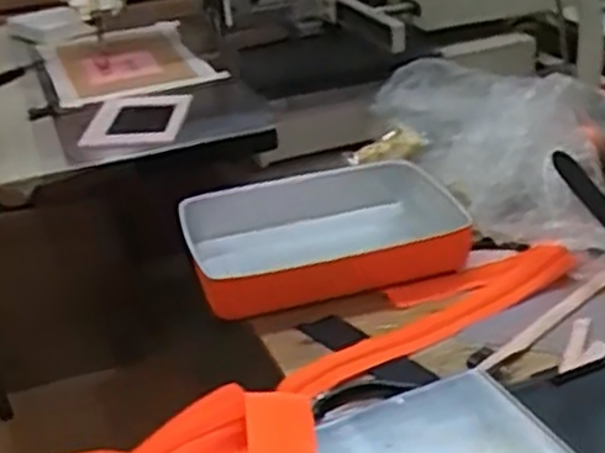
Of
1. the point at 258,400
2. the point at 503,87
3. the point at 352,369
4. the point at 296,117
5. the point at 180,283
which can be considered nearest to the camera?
the point at 258,400

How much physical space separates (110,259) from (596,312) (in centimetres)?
105.9

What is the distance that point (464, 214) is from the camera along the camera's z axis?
78.8 centimetres

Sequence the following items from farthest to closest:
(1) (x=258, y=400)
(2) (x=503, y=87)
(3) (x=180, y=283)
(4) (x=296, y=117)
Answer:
(3) (x=180, y=283), (4) (x=296, y=117), (2) (x=503, y=87), (1) (x=258, y=400)

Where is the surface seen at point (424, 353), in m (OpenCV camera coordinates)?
(0.101, 0.106, 0.682)

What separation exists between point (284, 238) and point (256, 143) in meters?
0.200

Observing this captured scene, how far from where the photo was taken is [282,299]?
2.414 feet

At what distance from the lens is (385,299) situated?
0.755 meters

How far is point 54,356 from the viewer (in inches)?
65.88

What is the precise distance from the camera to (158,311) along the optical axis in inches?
65.17

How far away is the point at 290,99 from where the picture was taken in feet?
3.478

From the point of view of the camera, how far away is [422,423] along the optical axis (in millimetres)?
487

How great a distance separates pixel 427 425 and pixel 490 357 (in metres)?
0.197

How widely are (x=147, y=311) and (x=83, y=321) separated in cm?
12.7

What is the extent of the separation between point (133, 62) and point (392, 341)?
0.662 m

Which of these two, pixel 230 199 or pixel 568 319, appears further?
pixel 230 199

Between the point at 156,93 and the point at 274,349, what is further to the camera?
the point at 156,93

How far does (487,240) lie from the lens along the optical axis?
807mm

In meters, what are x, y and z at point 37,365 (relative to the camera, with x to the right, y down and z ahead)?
(-0.539, 0.284, 1.680)

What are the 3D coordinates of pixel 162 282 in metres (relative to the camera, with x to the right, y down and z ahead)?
(-0.276, 0.109, 1.624)

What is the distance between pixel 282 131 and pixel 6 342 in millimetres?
888

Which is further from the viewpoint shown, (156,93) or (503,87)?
(156,93)

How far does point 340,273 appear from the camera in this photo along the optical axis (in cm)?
74.1
